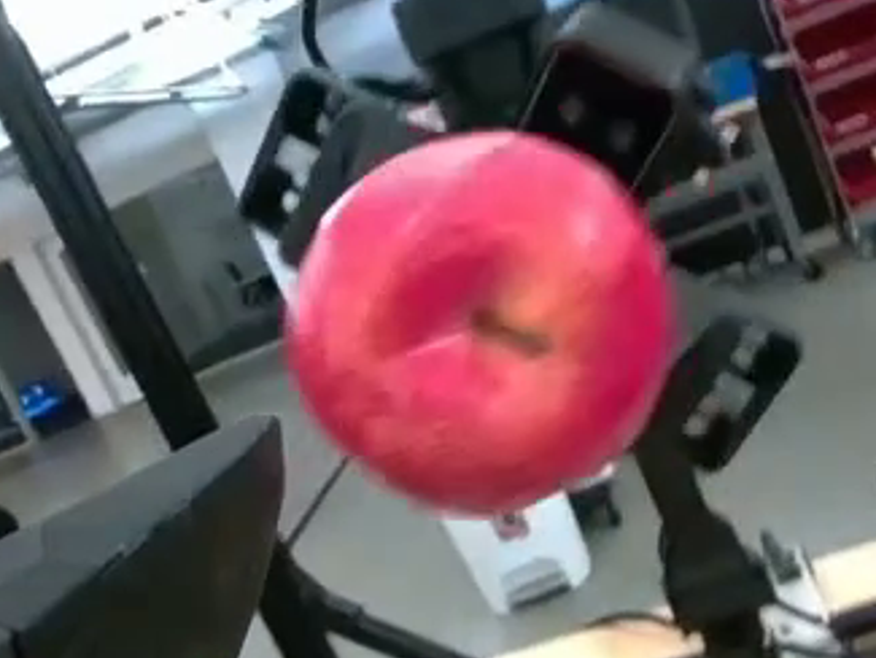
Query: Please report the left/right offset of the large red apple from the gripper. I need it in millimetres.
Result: 13 millimeters left
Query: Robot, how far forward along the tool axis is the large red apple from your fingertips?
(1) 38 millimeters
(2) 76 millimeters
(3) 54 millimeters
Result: 3
